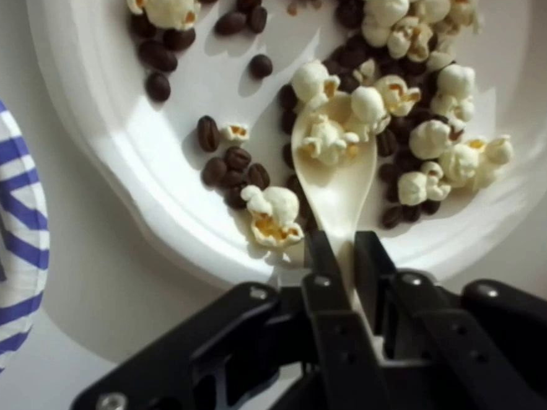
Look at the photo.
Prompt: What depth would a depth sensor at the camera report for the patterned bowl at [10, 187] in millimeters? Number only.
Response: 120

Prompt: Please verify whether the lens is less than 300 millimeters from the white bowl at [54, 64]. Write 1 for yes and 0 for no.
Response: 1

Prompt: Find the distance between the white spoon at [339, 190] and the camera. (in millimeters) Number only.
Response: 181

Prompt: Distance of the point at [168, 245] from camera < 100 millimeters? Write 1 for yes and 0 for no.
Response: 0

